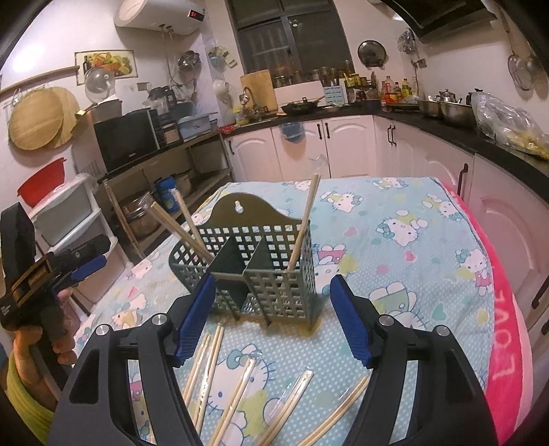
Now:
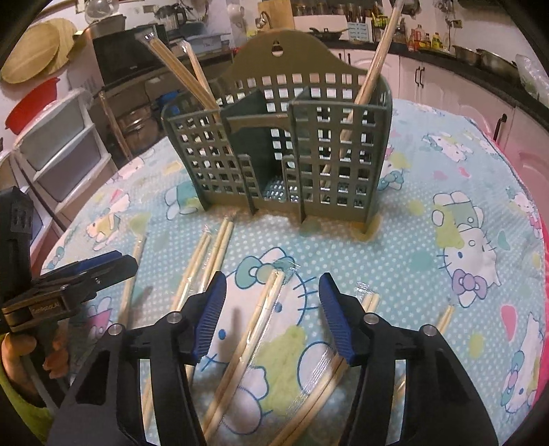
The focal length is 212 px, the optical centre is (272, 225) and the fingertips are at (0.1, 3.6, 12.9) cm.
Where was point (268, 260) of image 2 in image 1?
[246, 352]
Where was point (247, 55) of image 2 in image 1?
[220, 209]
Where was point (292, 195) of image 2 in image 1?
[259, 311]
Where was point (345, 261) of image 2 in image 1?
[294, 351]
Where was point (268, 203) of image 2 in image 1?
[245, 315]
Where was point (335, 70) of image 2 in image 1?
[280, 223]
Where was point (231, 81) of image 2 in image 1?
[212, 228]
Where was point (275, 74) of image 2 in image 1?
[240, 226]
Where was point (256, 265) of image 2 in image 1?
[239, 355]
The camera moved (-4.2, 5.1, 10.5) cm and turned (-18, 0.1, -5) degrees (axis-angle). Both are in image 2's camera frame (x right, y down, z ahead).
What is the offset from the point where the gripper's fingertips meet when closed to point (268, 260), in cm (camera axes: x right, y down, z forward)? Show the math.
In image 1: (246, 352)
Lens distortion: too large to triangulate
Depth by eye ≈ 16.8 cm
Right of the camera = (x - centre x) × depth / focal length = (268 - 272) × 16.8 / 212 = -0.3 cm
Down from the camera = (y - centre y) × depth / focal length = (260 - 225) × 16.8 / 212 = 2.8 cm
From the fingertips = (right, down, depth) - fingertips = (-0.3, 2.8, 16.8) - (0.1, 3.6, 12.9) = (-0.4, -0.8, 3.9) cm
Would the fingertips close on that exact spot? no
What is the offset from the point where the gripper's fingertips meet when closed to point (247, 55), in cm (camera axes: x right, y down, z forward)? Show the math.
In image 1: (220, 209)
Lens distortion: too large to triangulate
Depth by eye ≈ 14.9 cm
Right of the camera ≈ -2.3 cm
Down from the camera ≈ -16.0 cm
From the fingertips = (right, down, depth) - fingertips = (-2.3, -16.0, 14.9) - (0.1, 3.6, 12.9) = (-2.4, -19.6, 2.0) cm
Would the fingertips close on that exact spot? no
